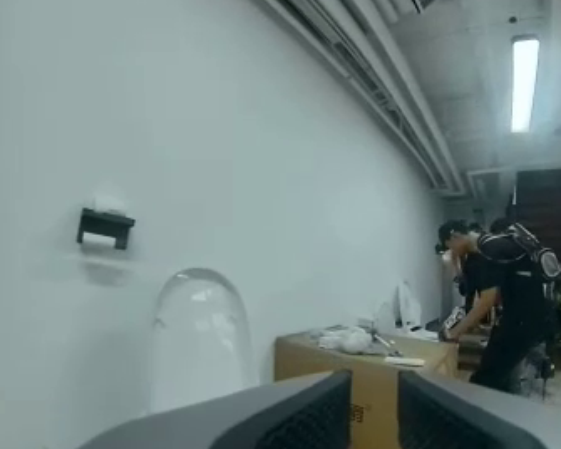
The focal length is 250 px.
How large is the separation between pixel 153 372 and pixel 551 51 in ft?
10.14

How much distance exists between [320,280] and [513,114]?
2.27m

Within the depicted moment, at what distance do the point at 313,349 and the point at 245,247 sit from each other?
1.878 feet

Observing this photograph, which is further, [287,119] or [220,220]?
[287,119]

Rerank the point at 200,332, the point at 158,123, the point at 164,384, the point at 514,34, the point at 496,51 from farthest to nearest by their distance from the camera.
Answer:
the point at 496,51, the point at 514,34, the point at 158,123, the point at 200,332, the point at 164,384

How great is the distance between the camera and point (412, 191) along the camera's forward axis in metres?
2.89

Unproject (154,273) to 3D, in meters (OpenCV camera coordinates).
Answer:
(-0.473, 0.172, 0.956)

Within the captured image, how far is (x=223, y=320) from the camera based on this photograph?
2.925ft

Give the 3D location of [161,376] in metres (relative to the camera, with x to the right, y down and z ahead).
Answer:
(-0.376, 0.424, 0.690)

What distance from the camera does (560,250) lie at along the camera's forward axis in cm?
239.6

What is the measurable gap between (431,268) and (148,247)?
3597mm

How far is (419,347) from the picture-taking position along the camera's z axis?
1.03 meters

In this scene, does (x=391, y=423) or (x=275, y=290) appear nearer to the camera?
(x=391, y=423)

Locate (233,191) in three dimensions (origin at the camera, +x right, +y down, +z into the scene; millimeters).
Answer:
(-218, -150, 1225)

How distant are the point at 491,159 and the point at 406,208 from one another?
5.479 ft

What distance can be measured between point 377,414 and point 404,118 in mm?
2446

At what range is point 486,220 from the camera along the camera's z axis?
12.136 ft

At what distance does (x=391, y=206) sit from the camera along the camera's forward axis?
94.62 inches

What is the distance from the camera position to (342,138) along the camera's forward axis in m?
1.88

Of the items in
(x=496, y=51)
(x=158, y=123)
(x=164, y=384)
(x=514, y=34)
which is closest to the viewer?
(x=164, y=384)

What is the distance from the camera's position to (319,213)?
63.87 inches

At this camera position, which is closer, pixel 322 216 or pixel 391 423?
pixel 391 423

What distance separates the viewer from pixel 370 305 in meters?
1.97
